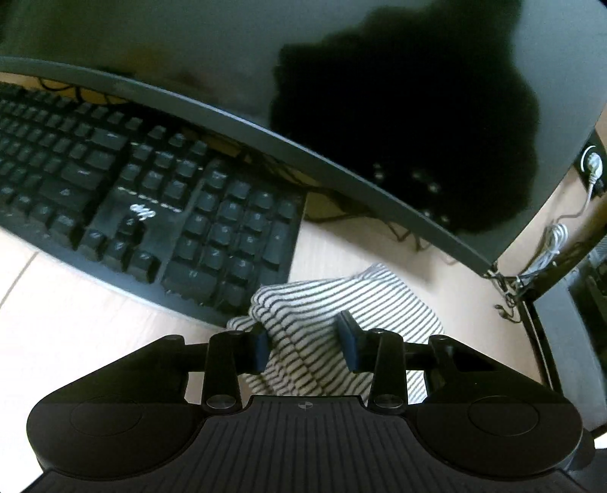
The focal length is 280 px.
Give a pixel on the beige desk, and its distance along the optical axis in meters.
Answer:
(76, 322), 0.141 meters

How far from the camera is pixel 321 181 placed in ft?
0.65

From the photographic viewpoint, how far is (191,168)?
8.09 inches

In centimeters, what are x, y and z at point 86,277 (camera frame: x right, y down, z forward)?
(-15.8, 1.7, 16.1)

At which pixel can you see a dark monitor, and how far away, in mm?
(342, 76), 149 mm

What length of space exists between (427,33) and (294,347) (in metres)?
0.20

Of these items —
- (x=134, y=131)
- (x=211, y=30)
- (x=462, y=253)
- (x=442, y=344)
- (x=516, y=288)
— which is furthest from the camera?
(x=516, y=288)

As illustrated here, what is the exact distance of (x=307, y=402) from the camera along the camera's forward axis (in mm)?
62

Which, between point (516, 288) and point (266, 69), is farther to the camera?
point (516, 288)

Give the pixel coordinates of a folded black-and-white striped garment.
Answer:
(379,303)

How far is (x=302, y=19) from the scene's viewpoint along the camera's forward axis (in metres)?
0.13

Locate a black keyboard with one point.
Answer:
(133, 197)

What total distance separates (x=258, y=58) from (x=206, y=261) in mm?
135

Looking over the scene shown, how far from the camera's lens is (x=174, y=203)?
18.8 cm

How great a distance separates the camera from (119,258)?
0.16 meters

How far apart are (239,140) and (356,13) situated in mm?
117

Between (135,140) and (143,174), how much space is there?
0.129 ft

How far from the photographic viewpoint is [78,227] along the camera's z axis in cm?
15.1

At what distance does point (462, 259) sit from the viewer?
0.756ft

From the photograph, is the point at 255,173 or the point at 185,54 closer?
the point at 185,54

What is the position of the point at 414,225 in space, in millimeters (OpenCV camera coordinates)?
(86, -22, 213)
